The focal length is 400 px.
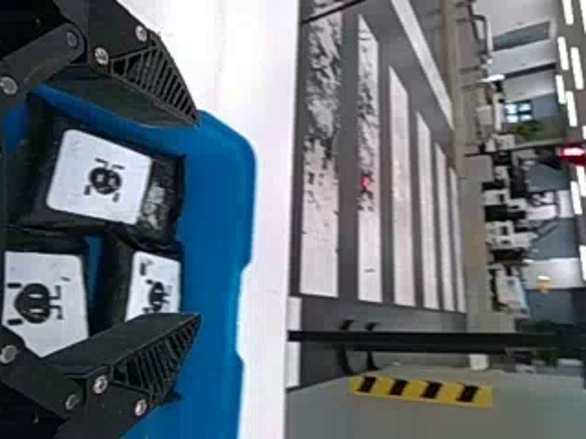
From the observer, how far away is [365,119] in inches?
117.55

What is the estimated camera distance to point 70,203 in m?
0.291

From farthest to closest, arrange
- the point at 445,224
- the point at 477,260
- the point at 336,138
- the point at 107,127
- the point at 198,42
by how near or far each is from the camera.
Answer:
the point at 477,260
the point at 445,224
the point at 336,138
the point at 198,42
the point at 107,127

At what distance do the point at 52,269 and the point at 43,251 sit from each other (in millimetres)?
17

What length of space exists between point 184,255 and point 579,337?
1.380m

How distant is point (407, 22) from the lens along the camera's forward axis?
4.347 meters

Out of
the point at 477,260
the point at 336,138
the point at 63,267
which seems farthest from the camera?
the point at 477,260

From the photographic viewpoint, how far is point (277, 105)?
1.899 ft

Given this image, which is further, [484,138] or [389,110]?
[484,138]

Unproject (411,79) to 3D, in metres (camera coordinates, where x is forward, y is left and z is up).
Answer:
(4.211, -1.294, 1.533)

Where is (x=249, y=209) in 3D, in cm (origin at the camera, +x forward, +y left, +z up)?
(38.3, 3.9, 1.0)

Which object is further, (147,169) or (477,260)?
(477,260)

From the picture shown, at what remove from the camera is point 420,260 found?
3.909 metres

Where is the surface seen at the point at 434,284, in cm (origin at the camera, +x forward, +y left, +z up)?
(428.1, -158.5, -72.5)

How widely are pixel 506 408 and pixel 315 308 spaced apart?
1064 mm

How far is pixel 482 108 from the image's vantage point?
6.287 meters

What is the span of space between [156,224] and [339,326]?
2099 millimetres

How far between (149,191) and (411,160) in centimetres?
387.7

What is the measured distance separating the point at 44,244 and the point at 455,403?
7.101ft

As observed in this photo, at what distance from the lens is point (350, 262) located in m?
2.524

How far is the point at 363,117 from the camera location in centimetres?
293.9

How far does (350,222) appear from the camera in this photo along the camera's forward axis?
257.7 centimetres

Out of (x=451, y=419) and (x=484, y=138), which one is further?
(x=484, y=138)
